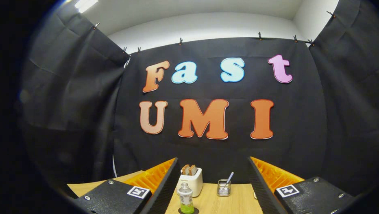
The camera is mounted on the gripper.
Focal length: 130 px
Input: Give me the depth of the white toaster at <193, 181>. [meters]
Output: 0.564 meters
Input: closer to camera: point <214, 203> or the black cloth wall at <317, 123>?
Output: Point <214, 203>
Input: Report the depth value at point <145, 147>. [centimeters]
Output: 98.4 centimeters
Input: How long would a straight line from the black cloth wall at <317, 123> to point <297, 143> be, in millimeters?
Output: 223 millimeters
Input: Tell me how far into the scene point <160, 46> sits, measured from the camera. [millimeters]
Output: 1314 millimeters
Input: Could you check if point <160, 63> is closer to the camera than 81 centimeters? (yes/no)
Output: No
